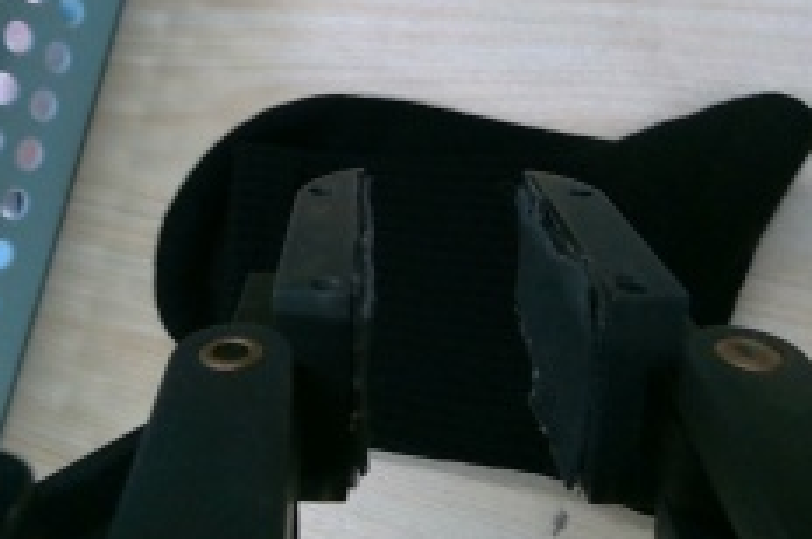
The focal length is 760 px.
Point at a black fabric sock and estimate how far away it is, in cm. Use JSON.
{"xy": [694, 176], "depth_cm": 16.9}
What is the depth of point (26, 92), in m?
0.22
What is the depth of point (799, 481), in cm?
5.4
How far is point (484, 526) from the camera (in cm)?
18.0
